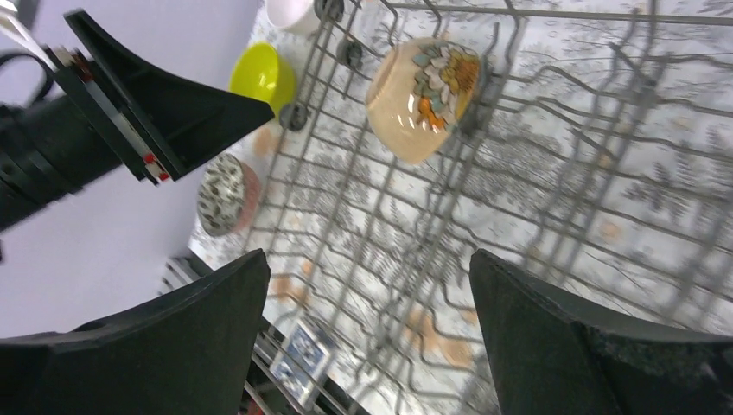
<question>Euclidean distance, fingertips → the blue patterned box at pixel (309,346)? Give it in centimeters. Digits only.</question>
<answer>33.1</answer>
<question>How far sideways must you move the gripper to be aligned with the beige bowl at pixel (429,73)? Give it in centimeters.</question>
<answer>4.6 to the right</answer>
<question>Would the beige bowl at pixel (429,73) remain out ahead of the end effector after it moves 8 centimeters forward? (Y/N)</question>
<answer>Y</answer>
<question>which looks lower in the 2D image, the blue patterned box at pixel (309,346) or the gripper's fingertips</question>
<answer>the blue patterned box at pixel (309,346)</answer>
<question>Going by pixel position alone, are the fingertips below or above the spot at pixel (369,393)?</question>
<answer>above</answer>
